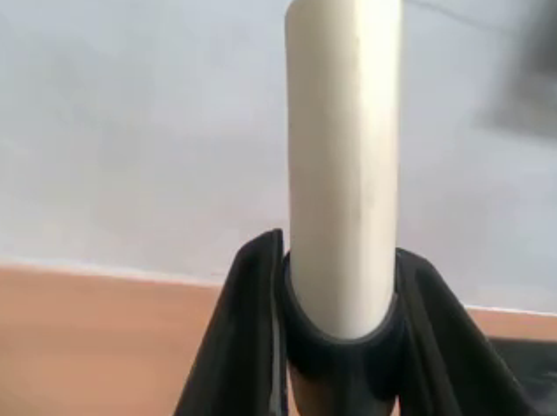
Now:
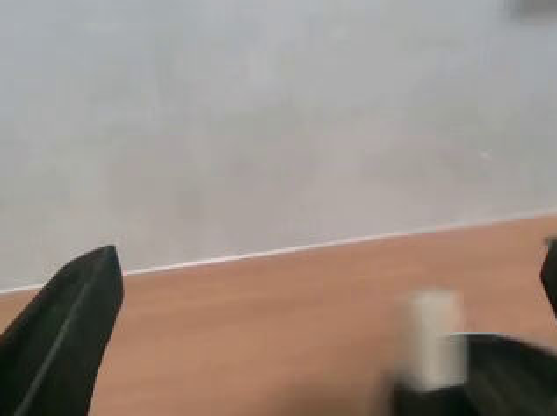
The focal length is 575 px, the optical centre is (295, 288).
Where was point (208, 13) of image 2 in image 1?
[207, 21]
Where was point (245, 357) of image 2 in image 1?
[157, 401]
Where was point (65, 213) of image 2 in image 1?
out of view
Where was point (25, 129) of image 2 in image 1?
out of view
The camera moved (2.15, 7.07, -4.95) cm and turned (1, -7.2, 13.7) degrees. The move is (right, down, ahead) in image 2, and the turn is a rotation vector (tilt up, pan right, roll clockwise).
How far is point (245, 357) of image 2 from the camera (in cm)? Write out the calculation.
Match in image 1: (157, 401)
Lens distortion: small
With the camera's turn undone = (157, 401) rotated by (-1, 7.2, -13.7) degrees = (262, 430)
Shift in y = 430 − 357 = 73 px
Pixels from centre = 430 − 288 = 142 px
Depth = (focal length × move down − pixels from centre × move ahead) / shift = (575 × 7.07 − 142 × (-4.95)) / 73 = (4065.25 − (-702.9)) / 73 = 4768.15 / 73 = 65.3 cm
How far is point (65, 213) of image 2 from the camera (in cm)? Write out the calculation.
Match in image 1: out of view, so can't triangulate
Depth by eye ≈ 74.8 cm
